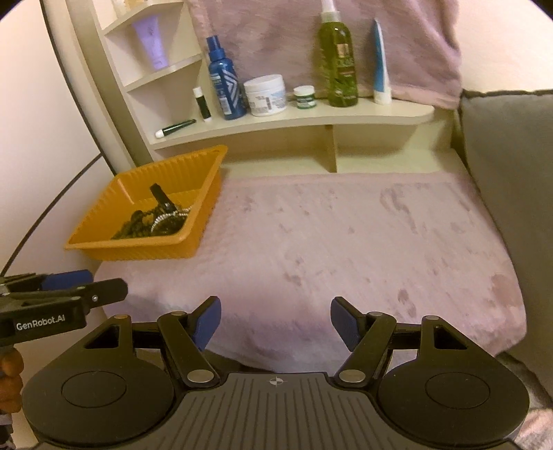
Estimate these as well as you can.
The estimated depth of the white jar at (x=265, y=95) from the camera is 35.3cm.
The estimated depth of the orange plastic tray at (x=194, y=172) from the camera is 43.6cm.
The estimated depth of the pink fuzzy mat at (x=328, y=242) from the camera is 30.6cm.
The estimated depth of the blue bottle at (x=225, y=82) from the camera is 35.7cm.
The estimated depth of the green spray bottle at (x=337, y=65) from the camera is 30.2cm.
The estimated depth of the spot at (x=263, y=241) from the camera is 33.1cm.
